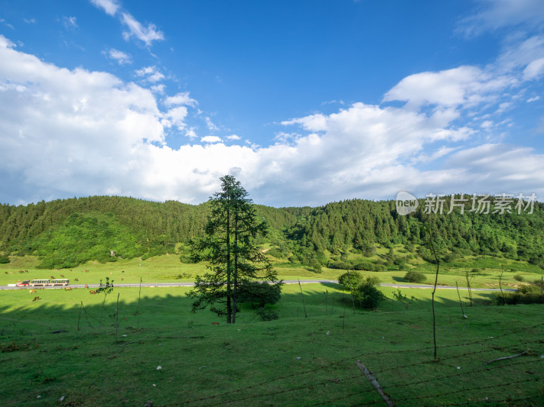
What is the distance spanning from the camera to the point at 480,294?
54272mm

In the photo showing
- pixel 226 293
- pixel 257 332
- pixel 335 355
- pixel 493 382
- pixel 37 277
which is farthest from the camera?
pixel 37 277

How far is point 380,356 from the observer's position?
441 inches

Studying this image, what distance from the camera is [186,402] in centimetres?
707

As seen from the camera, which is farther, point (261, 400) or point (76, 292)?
point (76, 292)

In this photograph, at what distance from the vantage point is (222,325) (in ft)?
61.5

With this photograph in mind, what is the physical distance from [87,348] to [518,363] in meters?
18.3

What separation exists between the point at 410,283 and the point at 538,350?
230ft

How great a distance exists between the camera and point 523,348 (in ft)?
40.4

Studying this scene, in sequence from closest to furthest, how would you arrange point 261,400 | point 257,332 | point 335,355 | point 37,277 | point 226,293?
point 261,400 < point 335,355 < point 257,332 < point 226,293 < point 37,277

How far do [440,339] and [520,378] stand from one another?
19.7 ft

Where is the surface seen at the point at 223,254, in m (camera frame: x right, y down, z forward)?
(-4.68, 4.94, 23.83)

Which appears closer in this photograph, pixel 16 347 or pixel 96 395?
pixel 96 395

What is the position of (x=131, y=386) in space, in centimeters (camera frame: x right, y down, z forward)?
(-456, 599, 806)

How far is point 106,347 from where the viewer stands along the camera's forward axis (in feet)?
39.6

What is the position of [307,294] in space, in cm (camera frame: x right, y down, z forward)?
(721, 1959, 5479)

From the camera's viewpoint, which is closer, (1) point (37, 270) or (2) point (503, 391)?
(2) point (503, 391)

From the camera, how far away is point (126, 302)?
40.1 metres

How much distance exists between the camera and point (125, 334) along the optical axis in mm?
15359

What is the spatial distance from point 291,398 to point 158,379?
15.2 feet

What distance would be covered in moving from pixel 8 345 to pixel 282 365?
13.7 metres

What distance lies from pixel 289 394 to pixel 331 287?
57.3m

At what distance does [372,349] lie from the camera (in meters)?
12.5
